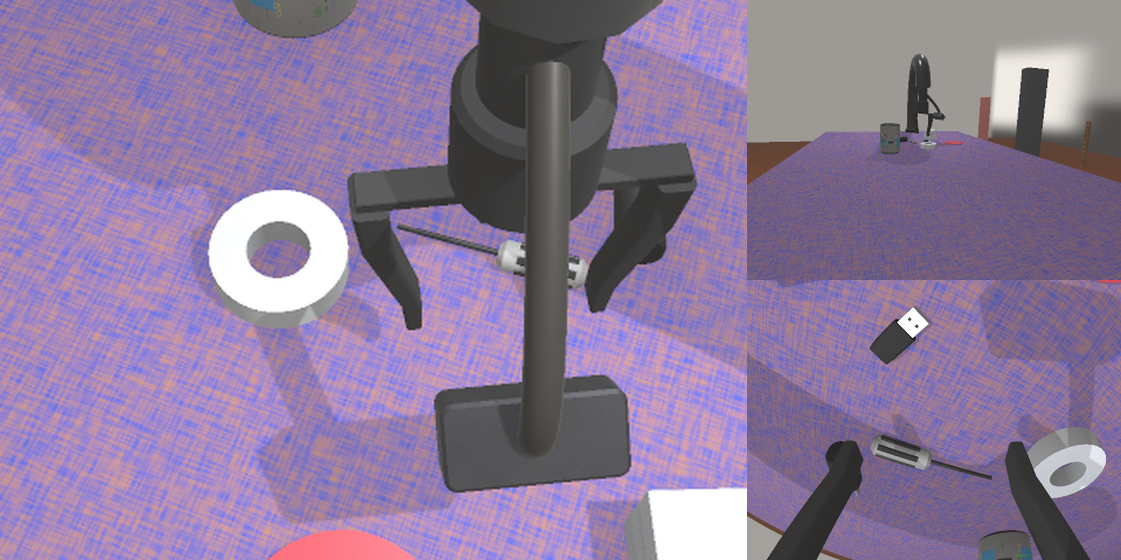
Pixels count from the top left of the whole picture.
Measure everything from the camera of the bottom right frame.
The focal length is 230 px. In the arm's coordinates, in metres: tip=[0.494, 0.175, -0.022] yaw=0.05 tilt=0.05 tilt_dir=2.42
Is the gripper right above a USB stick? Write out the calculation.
USB stick: pixel (899, 335)
Going straight down, the gripper lands at: (938, 405)
Gap right in the image ≈ -0.018 m
Gap up in the image ≈ 0.050 m
Image right, in the arm's axes = (cos(yaw), sin(yaw)) = (cos(0.05), sin(0.05)) = (0.999, 0.050)
Image up, in the arm's axes = (-sin(yaw), cos(yaw)) = (-0.050, 0.999)
Move = gap right · image right + gap up · image up = -0.018 · (0.999, 0.050) + 0.050 · (-0.050, 0.999) = (-0.020, 0.049) m
Goal = tip + move = (0.494, 0.175) + (-0.020, 0.049) = (0.474, 0.224) m
Distance to move = √((-0.020)² + 0.049²) = 0.053 m
Lined up (within 0.02 m)? 0.053 ≥ 0.02, so no
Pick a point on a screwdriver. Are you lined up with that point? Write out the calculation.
Screwdriver: pixel (910, 455)
Going straight down, the gripper lands at: (938, 405)
Gap right in the image ≈ -0.020 m
Gap up in the image ≈ -0.033 m
Image right, in the arm's axes = (cos(yaw), sin(yaw)) = (cos(0.05), sin(0.05)) = (0.999, 0.050)
Image up, in the arm's axes = (-sin(yaw), cos(yaw)) = (-0.050, 0.999)
Move = gap right · image right + gap up · image up = -0.020 · (0.999, 0.050) + (-0.033) · (-0.050, 0.999) = (-0.018, -0.034) m
Goal = tip + move = (0.494, 0.175) + (-0.018, -0.034) = (0.476, 0.141) m
Distance to move = √((-0.018)² + (-0.034)²) = 0.038 m
Lined up (within 0.02 m)? 0.038 ≥ 0.02, so no
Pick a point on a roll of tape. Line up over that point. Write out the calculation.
Roll of tape: pixel (1064, 452)
Going straight down, the gripper lands at: (938, 405)
Gap right in the image ≈ 0.089 m
Gap up in the image ≈ -0.024 m
Image right, in the arm's axes = (cos(yaw), sin(yaw)) = (cos(0.05), sin(0.05)) = (0.999, 0.050)
Image up, in the arm's axes = (-sin(yaw), cos(yaw)) = (-0.050, 0.999)
Move = gap right · image right + gap up · image up = 0.089 · (0.999, 0.050) + (-0.024) · (-0.050, 0.999) = (0.090, -0.020) m
Goal = tip + move = (0.494, 0.175) + (0.090, -0.020) = (0.584, 0.155) m
Distance to move = √(0.090² + (-0.020)²) = 0.092 m
Already lined up (within 0.02 m)? 0.092 ≥ 0.02, so no
